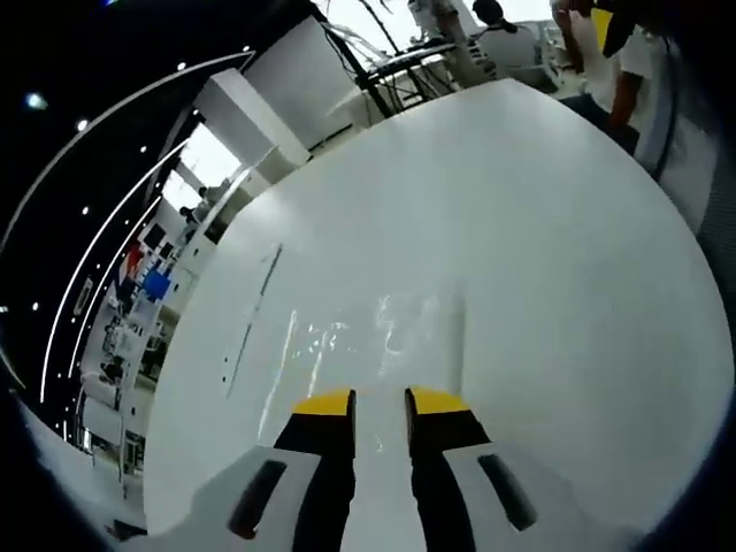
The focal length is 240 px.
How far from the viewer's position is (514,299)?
0.533 ft

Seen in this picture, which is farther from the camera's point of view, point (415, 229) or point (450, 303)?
point (415, 229)

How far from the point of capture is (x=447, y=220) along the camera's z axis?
0.247 m

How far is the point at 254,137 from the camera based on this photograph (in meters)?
3.217

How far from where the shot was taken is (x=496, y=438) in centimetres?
11.4

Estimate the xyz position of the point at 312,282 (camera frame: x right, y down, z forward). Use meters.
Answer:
(-0.082, 0.008, 0.313)

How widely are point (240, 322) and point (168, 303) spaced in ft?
6.226

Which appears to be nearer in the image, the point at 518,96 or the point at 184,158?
the point at 518,96

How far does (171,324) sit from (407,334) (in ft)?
9.107

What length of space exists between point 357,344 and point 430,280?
0.089 m

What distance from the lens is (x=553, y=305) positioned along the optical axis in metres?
0.141

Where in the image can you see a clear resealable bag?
[380,334]

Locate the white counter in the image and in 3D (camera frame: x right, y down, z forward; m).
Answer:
(541, 252), at (0.138, -0.020, 0.168)

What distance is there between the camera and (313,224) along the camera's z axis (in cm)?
41.3

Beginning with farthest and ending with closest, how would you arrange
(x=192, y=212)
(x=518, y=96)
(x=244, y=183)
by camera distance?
(x=192, y=212) > (x=244, y=183) > (x=518, y=96)

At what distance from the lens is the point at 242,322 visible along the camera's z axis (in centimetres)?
36.3

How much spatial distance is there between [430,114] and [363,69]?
16.89 inches

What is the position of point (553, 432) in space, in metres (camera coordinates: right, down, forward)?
(0.110, 0.096, 0.095)

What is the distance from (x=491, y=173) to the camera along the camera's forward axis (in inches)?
9.91
